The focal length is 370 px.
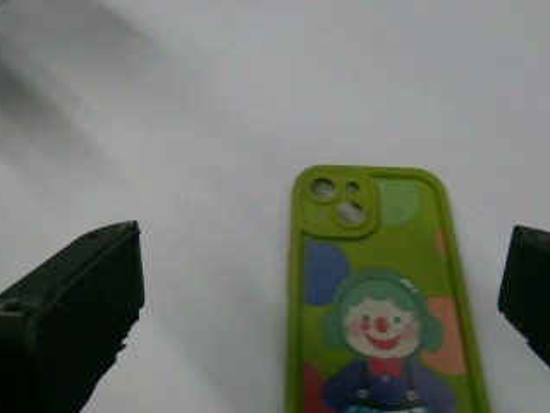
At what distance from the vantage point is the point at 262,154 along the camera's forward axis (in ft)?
0.68

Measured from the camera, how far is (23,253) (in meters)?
0.18

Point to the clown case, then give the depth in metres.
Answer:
(384, 302), 0.153 metres

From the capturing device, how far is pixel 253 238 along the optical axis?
0.594ft

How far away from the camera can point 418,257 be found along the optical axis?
16.3 centimetres

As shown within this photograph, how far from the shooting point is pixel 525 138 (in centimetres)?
20.7

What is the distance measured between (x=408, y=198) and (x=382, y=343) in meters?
0.07

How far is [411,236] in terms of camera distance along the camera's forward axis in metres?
0.17

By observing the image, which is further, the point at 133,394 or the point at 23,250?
the point at 23,250

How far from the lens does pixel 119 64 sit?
24.8 centimetres

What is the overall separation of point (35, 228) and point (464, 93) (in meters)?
0.25

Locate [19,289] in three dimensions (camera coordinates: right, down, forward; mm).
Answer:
(-42, 14, 62)

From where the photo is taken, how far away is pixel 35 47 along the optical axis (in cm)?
26.0

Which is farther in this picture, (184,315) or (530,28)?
(530,28)

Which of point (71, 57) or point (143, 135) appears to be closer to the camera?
point (143, 135)

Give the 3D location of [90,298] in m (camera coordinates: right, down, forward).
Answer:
(-0.033, 0.016, 0.067)

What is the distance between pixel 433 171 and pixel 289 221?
0.08m
